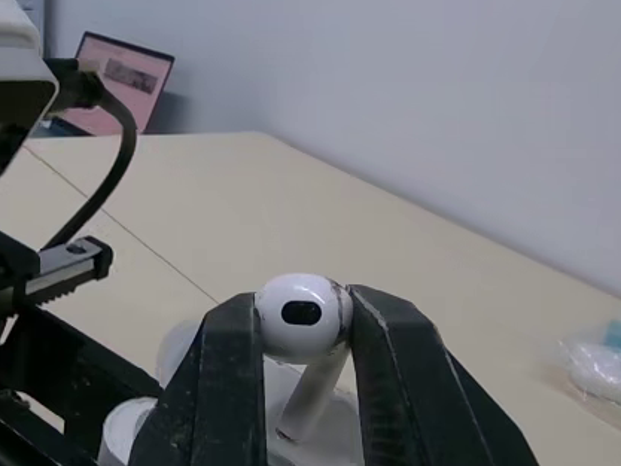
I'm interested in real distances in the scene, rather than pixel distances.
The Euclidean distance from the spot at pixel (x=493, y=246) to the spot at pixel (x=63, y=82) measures 0.596 metres.
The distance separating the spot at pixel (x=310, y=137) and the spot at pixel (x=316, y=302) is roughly 0.751 metres.
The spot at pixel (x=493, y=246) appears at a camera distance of 0.665 metres.
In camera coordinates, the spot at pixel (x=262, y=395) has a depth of 0.069 metres.
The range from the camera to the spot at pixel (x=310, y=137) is 0.832 metres.
